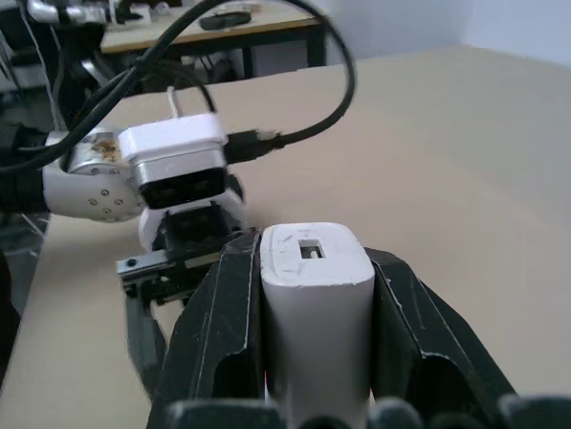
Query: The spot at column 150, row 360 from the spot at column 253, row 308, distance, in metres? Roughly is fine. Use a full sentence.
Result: The spot at column 150, row 360 and the spot at column 253, row 308 are 0.13m apart.
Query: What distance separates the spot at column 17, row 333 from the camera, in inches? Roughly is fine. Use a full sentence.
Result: Seen from the camera, the spot at column 17, row 333 lies at a depth of 10in.
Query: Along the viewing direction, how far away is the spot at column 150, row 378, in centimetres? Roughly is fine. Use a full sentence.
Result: From the lens, the spot at column 150, row 378 is about 16cm away.
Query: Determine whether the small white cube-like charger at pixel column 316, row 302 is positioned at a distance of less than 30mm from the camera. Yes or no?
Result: no
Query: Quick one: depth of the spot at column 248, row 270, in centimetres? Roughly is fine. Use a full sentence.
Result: Looking through the camera, the spot at column 248, row 270 is about 7cm away.
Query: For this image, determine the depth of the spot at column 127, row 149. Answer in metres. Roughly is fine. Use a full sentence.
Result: Relative to the camera, the spot at column 127, row 149 sits at a depth of 0.17m.
